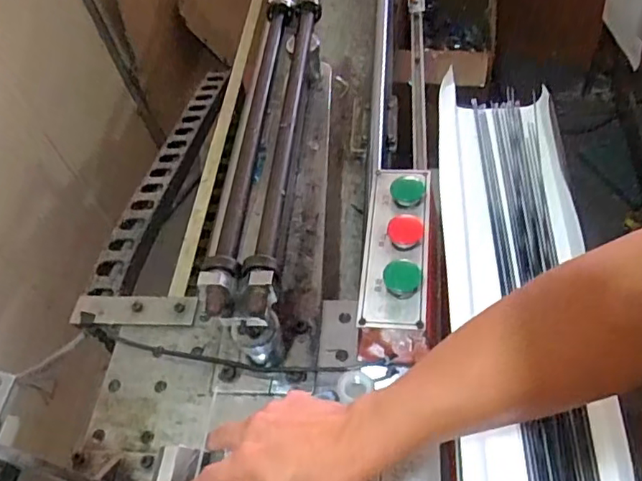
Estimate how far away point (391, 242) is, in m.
0.618
